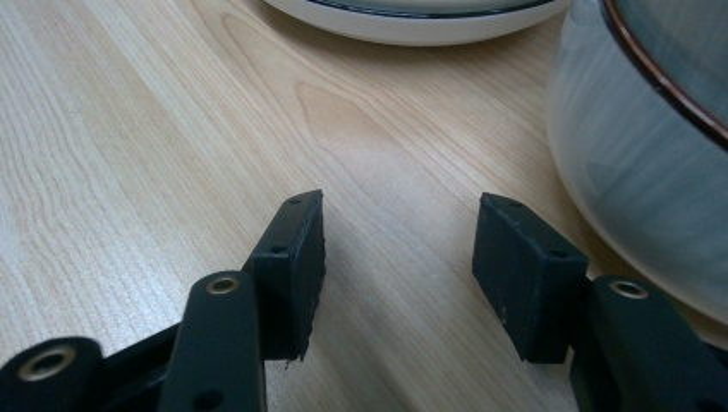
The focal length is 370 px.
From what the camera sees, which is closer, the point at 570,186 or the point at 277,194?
the point at 570,186

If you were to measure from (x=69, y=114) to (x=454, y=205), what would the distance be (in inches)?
5.69

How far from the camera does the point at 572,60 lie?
0.255 feet

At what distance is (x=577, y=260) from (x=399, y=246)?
55mm

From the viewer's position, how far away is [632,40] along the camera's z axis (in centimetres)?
6.1

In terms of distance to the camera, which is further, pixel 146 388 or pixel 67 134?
pixel 67 134

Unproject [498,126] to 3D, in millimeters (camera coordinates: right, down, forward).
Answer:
(50, -29, 138)

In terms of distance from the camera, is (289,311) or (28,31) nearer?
(289,311)

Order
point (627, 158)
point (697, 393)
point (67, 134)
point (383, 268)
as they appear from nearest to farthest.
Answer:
point (697, 393) < point (627, 158) < point (383, 268) < point (67, 134)

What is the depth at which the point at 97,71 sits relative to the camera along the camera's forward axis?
151 millimetres

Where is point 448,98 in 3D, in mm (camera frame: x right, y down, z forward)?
(33, -41, 145)

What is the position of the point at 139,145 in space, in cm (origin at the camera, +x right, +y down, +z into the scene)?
(-7.9, -2.1, 13.2)

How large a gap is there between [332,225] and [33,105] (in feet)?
0.414

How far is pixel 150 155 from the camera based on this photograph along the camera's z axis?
0.424 feet

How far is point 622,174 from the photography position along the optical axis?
0.068 meters

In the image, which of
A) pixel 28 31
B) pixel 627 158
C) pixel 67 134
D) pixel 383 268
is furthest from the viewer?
pixel 28 31

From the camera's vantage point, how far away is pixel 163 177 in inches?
4.91

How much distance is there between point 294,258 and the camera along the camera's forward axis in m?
0.067

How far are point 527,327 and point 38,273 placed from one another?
5.15 inches

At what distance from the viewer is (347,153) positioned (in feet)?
0.428

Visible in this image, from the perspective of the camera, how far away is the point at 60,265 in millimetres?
109

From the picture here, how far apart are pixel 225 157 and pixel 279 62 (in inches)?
2.00

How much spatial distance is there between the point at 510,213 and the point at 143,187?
113 mm
